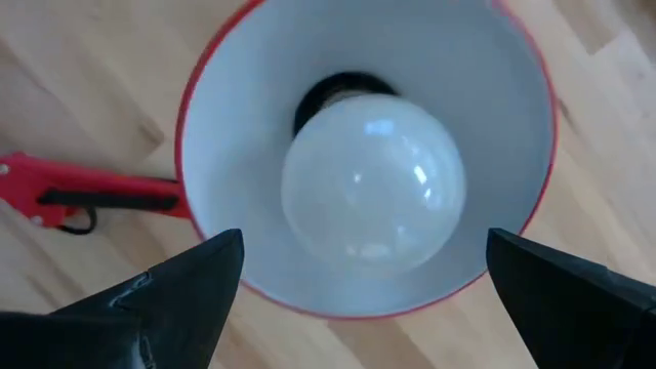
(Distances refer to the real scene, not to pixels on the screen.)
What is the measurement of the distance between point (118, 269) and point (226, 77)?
8.72 inches

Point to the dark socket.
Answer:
(333,91)

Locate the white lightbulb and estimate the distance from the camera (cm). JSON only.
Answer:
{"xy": [374, 195], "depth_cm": 10.0}

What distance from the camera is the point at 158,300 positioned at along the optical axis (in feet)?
0.21

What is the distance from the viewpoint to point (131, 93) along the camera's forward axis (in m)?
0.23

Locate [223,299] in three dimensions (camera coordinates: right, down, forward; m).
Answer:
(-0.031, 0.032, 0.092)

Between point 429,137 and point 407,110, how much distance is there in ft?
0.04

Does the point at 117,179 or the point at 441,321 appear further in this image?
the point at 441,321

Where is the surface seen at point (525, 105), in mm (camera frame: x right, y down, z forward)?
(61, -25, 104)

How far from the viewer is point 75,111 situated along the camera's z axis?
0.771ft

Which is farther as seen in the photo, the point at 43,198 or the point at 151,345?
the point at 43,198

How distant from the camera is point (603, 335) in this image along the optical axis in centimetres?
6.4

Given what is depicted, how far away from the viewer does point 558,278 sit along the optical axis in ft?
0.25

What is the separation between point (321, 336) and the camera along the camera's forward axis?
0.847ft

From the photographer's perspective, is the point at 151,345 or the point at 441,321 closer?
the point at 151,345

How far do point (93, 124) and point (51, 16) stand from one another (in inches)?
2.99

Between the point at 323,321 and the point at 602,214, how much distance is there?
0.22m

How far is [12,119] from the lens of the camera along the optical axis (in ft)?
0.78

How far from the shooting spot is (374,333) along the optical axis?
0.26 metres
